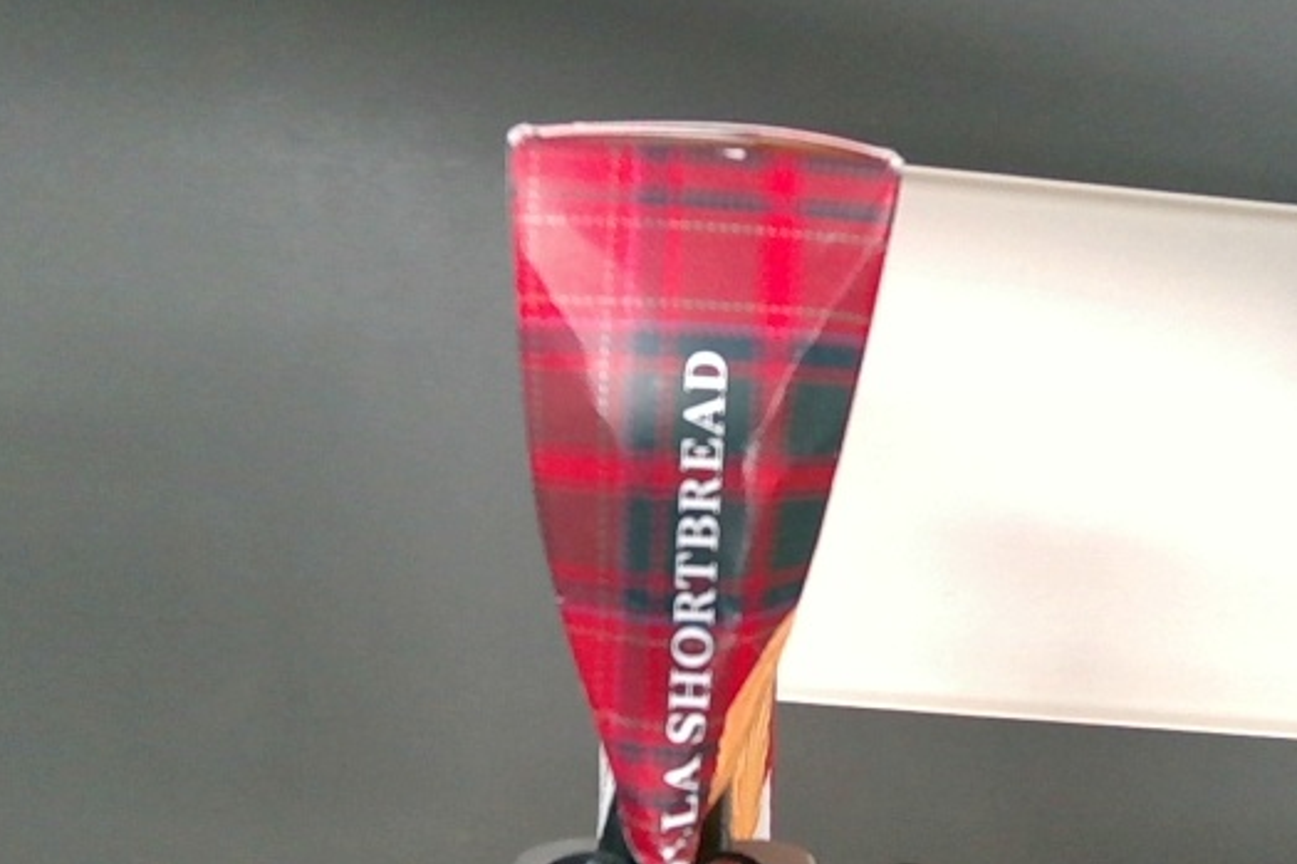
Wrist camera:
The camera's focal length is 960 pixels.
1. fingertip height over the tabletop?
12.6in.
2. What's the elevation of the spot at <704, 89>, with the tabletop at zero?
0.0in.
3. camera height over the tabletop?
18.6in.
